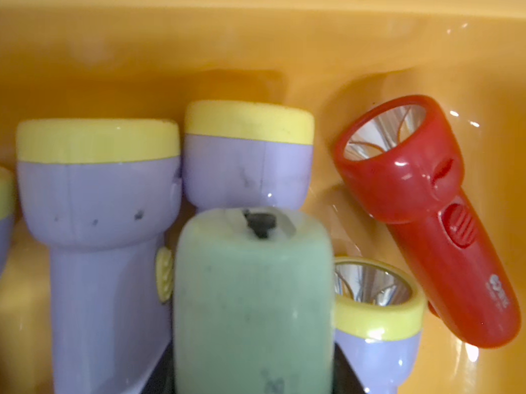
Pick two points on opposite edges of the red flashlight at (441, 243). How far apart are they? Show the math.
Actual span ~ 12.1 cm
Edge pixels: (374, 108), (493, 346)
Span in pixels = sqrt((493 - 374)**2 + (346 - 108)**2) = 266 px
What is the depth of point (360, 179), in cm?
13.8
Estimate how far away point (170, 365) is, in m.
0.082
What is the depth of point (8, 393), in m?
0.121
